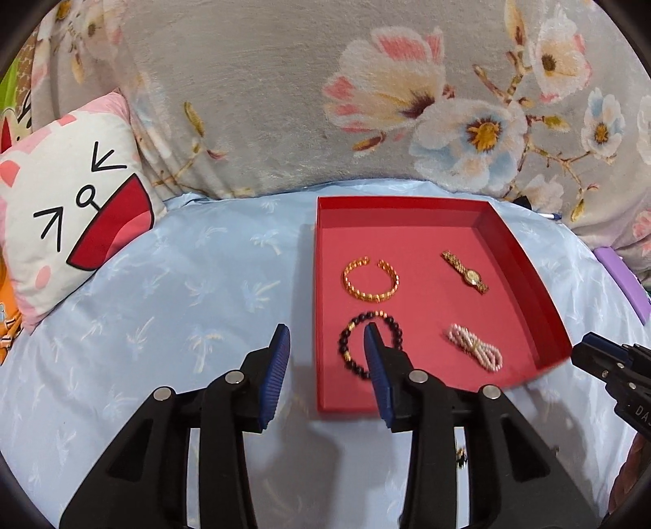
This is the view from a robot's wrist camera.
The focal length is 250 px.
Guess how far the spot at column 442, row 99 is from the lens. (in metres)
Approx. 0.284 metres.
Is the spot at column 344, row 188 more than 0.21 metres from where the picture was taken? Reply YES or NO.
YES.
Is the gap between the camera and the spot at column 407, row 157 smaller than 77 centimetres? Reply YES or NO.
YES.
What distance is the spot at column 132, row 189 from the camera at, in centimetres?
Approx. 31.3 centimetres.
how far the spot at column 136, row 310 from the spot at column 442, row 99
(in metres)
Approx. 0.509 metres.
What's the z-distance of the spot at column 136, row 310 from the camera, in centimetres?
Approx. 24.1 centimetres.
